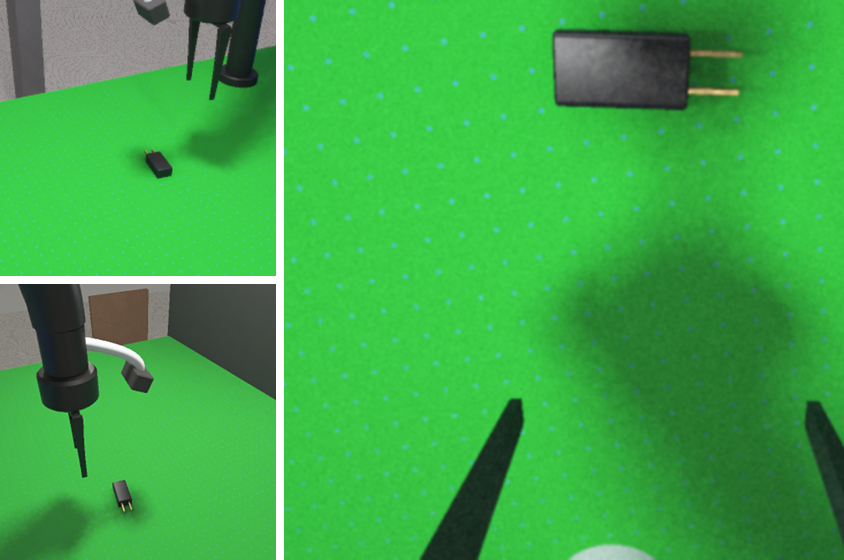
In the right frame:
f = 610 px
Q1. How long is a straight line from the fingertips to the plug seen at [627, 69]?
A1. 124 millimeters.

